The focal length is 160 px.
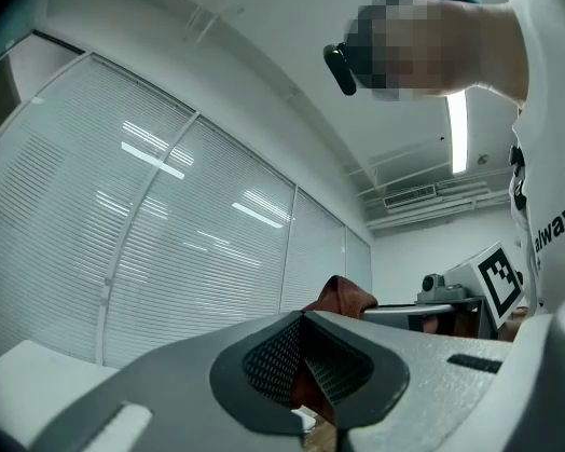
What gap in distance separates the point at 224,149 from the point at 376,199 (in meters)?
1.780

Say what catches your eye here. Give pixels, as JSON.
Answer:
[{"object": "cloth", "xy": [341, 296]}]

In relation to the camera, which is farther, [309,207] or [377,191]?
[377,191]

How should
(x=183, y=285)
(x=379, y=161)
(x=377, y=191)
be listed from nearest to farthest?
(x=183, y=285)
(x=379, y=161)
(x=377, y=191)

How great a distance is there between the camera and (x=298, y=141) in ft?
3.671

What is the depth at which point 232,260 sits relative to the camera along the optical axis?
674 millimetres

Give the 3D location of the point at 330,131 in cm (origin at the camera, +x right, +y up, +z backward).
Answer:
(39.5, 83.2, -126.8)

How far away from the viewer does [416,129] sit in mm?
970

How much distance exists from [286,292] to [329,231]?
0.604 metres

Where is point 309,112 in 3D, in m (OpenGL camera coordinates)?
(0.198, 0.924, -1.169)

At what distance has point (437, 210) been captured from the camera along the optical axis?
1.257 metres

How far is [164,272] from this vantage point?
1.609 ft

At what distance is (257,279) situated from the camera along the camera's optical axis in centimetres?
72.5

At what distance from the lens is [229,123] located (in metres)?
0.742

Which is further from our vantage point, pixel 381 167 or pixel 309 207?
pixel 381 167

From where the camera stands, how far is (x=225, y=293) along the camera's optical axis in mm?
623

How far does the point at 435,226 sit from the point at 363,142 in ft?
4.339

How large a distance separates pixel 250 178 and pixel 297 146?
1.655 ft
